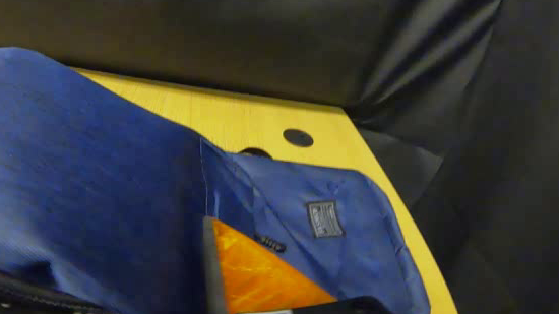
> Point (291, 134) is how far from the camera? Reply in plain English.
Maybe 50.5 cm.
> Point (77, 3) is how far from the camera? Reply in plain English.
Maybe 36.8 cm.
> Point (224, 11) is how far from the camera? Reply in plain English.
Maybe 43.3 cm.
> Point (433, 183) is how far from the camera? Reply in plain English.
Maybe 76.6 cm.
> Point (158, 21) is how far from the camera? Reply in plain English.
Maybe 42.4 cm.
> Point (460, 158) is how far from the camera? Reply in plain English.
Maybe 69.6 cm.
